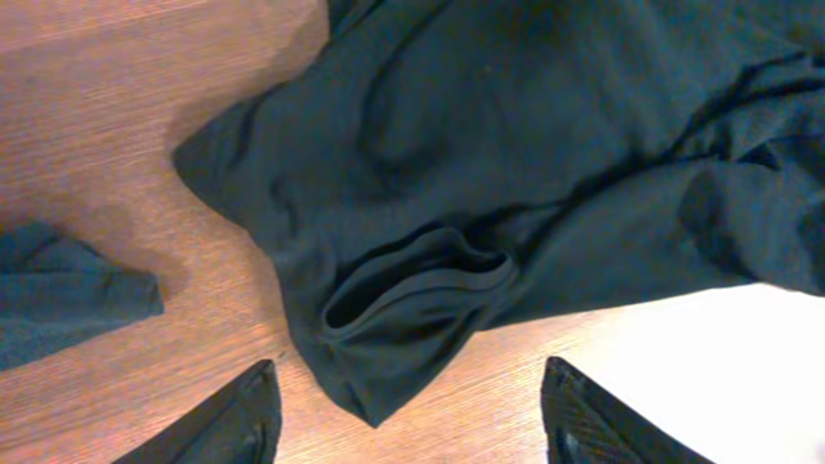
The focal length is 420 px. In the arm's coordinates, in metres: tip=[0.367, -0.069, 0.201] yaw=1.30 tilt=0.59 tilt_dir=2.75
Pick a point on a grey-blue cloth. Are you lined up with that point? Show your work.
Grey-blue cloth: pixel (65, 303)
Where the gripper would land: (388, 317)
Error right in the image ~ -0.195 m
Error up in the image ~ 0.008 m
Image right, in the arm's axes = (cos(yaw), sin(yaw)) = (cos(1.30), sin(1.30)) = (0.267, 0.964)
Image up, in the arm's axes = (-sin(yaw), cos(yaw)) = (-0.964, 0.267)
Move = error right * image right + error up * image up = -0.195 * (0.267, 0.964) + 0.008 * (-0.964, 0.267) = (-0.060, -0.186) m
Goal = tip + move = (0.367, -0.069) + (-0.060, -0.186) = (0.307, -0.255) m
Length of the move = sqrt((-0.060)**2 + (-0.186)**2) = 0.195 m
Lined up (within 0.02 m)? 0.195 >= 0.02, so no
